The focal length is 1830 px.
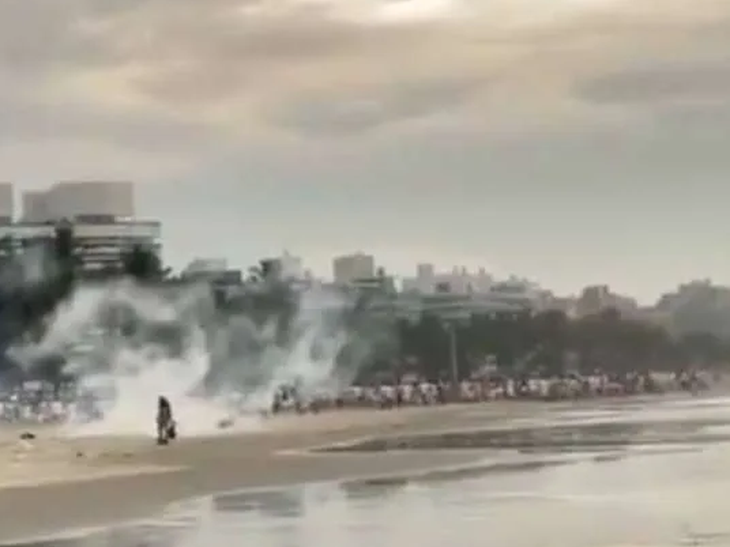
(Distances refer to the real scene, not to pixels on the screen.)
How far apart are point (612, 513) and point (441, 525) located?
2535 millimetres

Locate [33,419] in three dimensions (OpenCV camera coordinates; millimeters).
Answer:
(-13381, 5919, 73406)

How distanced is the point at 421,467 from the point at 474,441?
42.8ft

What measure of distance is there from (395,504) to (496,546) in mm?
7626

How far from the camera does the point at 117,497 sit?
31809 mm

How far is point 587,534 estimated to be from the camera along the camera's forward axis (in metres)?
22.6

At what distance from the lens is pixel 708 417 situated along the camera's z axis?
66.8 m

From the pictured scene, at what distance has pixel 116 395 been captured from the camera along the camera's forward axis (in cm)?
7911

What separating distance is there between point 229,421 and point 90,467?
32.7 meters

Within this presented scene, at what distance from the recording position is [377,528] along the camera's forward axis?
2416 cm

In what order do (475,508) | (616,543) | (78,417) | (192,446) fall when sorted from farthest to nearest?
(78,417), (192,446), (475,508), (616,543)

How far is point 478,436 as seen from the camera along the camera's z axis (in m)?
57.0

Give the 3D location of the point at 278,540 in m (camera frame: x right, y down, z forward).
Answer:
(-1.08, 3.35, 22.92)

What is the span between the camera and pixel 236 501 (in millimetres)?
31002

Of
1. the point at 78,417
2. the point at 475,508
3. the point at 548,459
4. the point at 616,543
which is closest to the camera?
the point at 616,543

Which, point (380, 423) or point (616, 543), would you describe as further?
point (380, 423)

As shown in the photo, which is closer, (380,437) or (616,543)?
(616,543)

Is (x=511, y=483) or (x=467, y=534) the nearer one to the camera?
(x=467, y=534)

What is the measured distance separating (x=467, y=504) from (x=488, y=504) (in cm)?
35

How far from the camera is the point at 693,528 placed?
73.7 ft

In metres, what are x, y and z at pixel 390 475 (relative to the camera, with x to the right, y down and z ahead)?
(0.51, 4.10, 37.24)

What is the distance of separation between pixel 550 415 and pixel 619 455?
126 feet

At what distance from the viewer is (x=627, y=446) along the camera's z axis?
4502 centimetres
